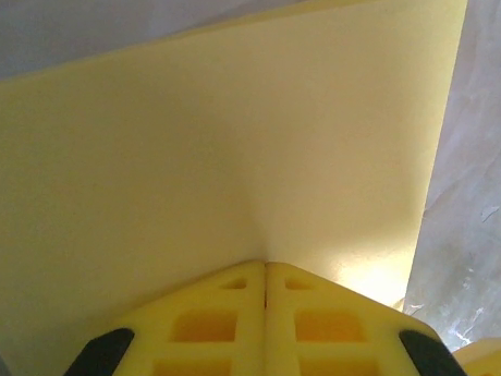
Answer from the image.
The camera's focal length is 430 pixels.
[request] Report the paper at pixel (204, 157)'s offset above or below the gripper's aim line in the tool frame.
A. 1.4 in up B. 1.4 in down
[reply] A
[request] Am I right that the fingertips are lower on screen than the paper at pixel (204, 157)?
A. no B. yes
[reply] B
